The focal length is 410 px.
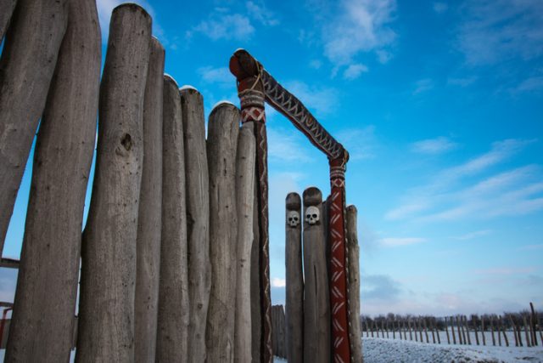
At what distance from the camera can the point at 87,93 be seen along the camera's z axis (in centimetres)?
245

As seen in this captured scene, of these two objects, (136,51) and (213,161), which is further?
(213,161)

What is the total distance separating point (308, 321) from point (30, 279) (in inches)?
195

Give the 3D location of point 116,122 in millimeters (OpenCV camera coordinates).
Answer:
(-991, -375, 2621)

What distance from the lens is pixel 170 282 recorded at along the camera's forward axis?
2932mm

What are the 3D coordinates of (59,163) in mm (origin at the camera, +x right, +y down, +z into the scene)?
(-1183, -100, 2289)

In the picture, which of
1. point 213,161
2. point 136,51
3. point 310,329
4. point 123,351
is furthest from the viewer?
point 310,329

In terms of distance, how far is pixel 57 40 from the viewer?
2.38 metres

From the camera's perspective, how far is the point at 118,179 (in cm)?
252

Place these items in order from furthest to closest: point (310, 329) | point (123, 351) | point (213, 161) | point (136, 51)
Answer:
point (310, 329) → point (213, 161) → point (136, 51) → point (123, 351)

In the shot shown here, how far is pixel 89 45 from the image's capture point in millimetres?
2551

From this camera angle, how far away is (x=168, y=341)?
9.36ft

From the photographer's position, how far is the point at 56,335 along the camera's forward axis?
2.12m

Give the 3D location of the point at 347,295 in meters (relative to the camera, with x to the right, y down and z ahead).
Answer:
(1.24, 1.86, 6.69)

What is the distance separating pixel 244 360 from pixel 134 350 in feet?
4.69

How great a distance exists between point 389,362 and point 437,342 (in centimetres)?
1680

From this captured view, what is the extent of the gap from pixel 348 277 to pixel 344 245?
1.84ft

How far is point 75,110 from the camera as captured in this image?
239cm

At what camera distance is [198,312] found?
3.11m

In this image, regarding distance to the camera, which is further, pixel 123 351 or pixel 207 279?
pixel 207 279

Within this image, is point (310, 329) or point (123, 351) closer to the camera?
point (123, 351)

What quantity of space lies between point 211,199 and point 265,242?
3.55 feet

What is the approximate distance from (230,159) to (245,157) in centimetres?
40
